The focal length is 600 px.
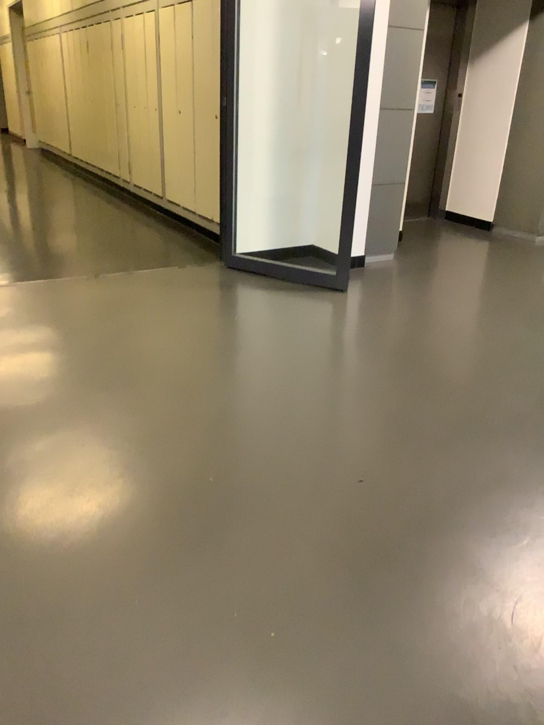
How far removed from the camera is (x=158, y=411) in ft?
7.95

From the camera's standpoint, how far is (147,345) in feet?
9.90

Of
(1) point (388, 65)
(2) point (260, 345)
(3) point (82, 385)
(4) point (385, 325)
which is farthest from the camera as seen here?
(1) point (388, 65)

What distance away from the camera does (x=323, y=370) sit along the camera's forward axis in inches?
110

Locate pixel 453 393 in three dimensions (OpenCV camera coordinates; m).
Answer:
(0.79, 0.17, 2.62)

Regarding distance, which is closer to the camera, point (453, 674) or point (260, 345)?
point (453, 674)

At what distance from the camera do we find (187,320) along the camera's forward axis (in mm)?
3369

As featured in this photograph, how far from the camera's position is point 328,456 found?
2166mm

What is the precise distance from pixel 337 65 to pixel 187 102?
1314 millimetres

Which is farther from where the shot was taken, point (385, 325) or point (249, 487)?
point (385, 325)

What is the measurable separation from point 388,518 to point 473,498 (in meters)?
0.31

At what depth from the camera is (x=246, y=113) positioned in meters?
4.11

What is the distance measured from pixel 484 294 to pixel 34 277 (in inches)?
117

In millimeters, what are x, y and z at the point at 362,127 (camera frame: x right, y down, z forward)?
(625, -1548, 4121)

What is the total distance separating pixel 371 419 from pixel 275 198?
253 centimetres

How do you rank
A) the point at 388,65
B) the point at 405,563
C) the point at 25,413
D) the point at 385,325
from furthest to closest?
the point at 388,65, the point at 385,325, the point at 25,413, the point at 405,563

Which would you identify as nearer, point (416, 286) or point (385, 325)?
point (385, 325)

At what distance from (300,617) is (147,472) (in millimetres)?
773

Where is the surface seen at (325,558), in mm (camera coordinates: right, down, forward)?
(154, 569, 1691)

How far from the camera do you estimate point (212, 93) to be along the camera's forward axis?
470 centimetres

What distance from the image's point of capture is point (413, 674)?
135 cm

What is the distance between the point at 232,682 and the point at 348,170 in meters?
3.59

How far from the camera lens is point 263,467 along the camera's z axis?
6.86 feet
